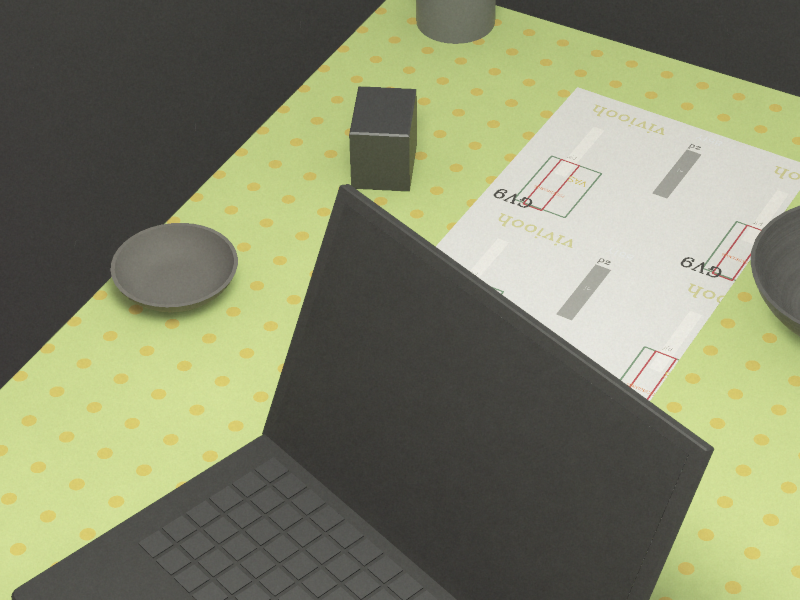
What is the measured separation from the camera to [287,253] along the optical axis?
1491mm

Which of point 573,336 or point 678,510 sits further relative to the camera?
point 573,336

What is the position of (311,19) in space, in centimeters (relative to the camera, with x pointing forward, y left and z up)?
(336.4, 15.0, 47.6)

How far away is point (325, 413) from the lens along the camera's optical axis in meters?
1.292

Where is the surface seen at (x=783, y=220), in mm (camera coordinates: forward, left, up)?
(1445, -279, 58)

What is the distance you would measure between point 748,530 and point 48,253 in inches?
71.60

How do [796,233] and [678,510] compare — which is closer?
[678,510]

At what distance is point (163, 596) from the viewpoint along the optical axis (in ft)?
4.055

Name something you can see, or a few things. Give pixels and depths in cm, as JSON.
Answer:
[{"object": "block", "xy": [383, 138], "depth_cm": 150.8}]

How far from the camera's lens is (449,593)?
123.5cm

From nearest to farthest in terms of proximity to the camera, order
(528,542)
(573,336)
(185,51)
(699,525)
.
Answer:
1. (528,542)
2. (699,525)
3. (573,336)
4. (185,51)

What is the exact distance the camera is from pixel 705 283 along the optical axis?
57.46 inches

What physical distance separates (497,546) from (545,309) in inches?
11.15

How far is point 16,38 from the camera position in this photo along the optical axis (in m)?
3.335

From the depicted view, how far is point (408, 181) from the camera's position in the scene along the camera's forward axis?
5.032 ft

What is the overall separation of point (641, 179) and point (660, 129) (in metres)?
0.067

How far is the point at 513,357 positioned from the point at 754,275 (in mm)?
293

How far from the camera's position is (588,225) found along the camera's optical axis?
59.43 inches
